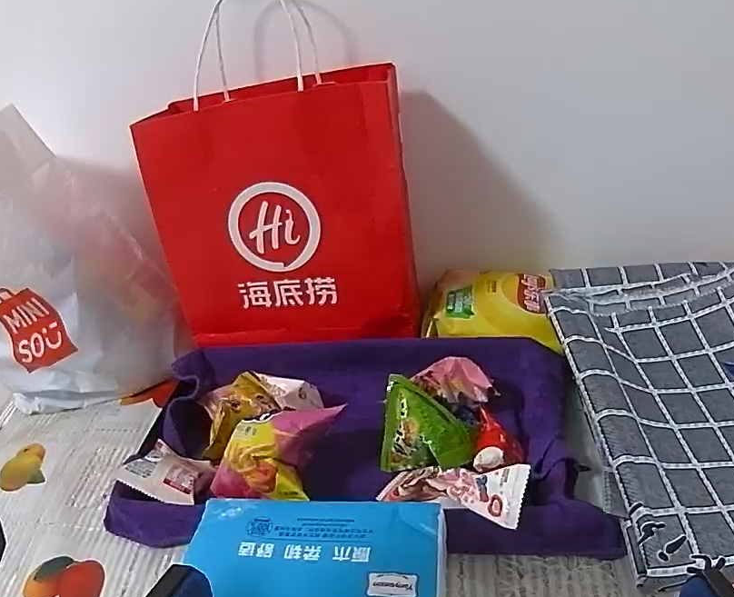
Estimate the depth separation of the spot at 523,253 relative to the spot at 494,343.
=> 9.2 centimetres
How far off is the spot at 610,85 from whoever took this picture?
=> 48.9 centimetres
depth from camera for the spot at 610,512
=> 32.8 centimetres
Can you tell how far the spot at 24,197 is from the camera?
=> 43.8 centimetres
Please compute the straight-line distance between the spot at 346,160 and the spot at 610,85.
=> 27.2 centimetres
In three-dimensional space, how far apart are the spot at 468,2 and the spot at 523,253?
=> 27.3 centimetres
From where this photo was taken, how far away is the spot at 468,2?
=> 46.9 centimetres
